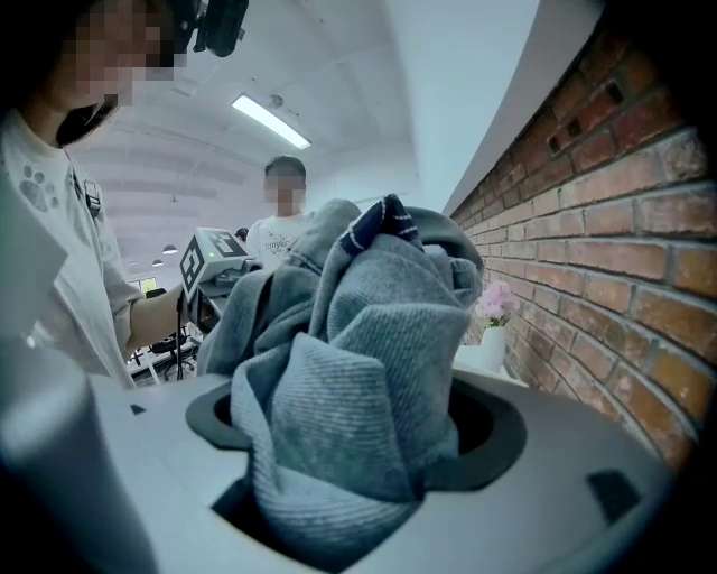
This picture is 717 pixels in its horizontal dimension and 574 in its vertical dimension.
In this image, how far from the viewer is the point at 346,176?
2678mm

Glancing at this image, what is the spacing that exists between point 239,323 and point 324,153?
3.57 metres

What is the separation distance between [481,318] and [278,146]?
361.2 centimetres

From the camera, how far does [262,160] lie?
8.646ft

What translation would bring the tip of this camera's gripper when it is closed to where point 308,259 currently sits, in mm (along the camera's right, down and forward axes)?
(-19, -70, -6)

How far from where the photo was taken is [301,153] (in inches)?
99.67

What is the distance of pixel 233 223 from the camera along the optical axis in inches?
138.87

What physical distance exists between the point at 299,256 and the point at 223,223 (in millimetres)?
4588

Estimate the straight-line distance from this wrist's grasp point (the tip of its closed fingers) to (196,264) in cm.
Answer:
19.2

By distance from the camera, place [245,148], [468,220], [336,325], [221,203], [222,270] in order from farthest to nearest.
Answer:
[221,203]
[245,148]
[468,220]
[222,270]
[336,325]

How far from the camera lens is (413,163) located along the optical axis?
88.28 inches

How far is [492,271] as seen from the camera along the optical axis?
0.64m

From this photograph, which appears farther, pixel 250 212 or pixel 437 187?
pixel 250 212

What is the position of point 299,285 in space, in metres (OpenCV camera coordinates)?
(-0.031, -0.002, 0.097)

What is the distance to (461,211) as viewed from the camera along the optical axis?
3.318ft

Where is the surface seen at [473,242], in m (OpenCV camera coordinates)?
(0.725, -0.270, 0.863)

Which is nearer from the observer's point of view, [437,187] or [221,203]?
[437,187]

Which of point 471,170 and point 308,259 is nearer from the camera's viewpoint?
point 308,259

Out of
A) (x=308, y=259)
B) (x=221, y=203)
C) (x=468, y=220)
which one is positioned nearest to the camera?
(x=308, y=259)

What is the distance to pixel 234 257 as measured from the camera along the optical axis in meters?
0.19

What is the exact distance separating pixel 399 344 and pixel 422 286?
29 mm

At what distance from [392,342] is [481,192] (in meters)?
0.96

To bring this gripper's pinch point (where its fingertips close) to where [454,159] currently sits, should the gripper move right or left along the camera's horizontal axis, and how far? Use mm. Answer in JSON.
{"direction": "right", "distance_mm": 425}

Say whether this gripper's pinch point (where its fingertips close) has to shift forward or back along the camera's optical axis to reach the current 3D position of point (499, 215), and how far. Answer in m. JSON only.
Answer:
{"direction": "forward", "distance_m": 0.402}

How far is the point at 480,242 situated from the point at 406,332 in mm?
990

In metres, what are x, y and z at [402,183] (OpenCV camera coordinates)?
(0.817, -1.674, 2.388)

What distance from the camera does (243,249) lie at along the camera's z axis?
216 millimetres
